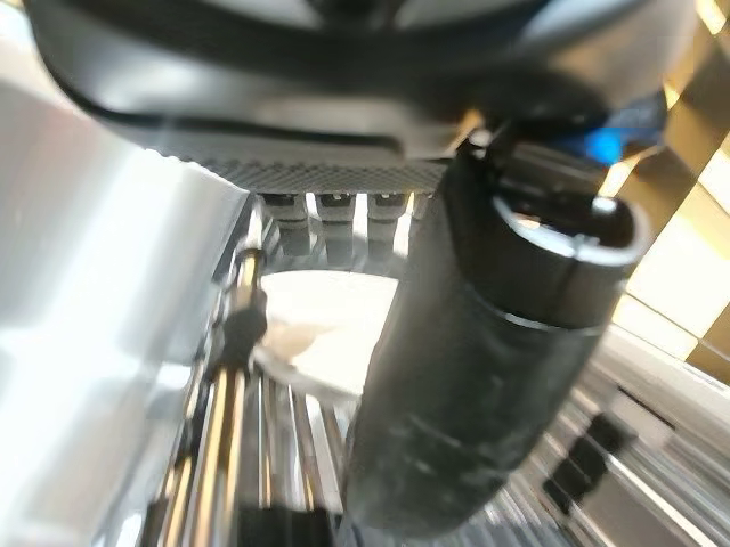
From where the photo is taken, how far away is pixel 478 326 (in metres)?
0.049

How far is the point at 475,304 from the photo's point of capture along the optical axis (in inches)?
1.91

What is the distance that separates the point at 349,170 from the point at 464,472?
0.061 meters

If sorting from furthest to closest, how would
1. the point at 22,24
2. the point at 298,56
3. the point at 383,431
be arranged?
the point at 22,24 > the point at 383,431 > the point at 298,56

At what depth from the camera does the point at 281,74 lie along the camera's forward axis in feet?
0.144

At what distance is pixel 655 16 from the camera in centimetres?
3.9

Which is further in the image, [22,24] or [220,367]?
[22,24]

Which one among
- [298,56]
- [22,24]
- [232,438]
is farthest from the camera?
[22,24]

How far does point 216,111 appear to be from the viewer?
5.1 centimetres

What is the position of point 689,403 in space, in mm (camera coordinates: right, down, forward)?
(202, 77, 223)

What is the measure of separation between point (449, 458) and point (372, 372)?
2.1cm

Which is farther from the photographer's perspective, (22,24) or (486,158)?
(22,24)

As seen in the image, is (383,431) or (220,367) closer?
(383,431)

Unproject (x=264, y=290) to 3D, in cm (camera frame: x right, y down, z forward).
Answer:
(-5.4, 0.1, 16.1)

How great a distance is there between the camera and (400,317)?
0.195 feet

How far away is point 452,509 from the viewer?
71 millimetres

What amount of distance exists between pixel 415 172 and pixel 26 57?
28.0 cm

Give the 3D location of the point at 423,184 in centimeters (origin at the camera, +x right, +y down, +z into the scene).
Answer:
(0.9, -2.1, 7.0)

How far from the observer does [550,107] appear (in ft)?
0.154

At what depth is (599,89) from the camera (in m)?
0.045

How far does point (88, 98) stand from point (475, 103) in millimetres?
56

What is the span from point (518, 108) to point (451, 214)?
0.054 feet

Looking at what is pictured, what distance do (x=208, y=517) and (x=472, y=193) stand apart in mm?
97
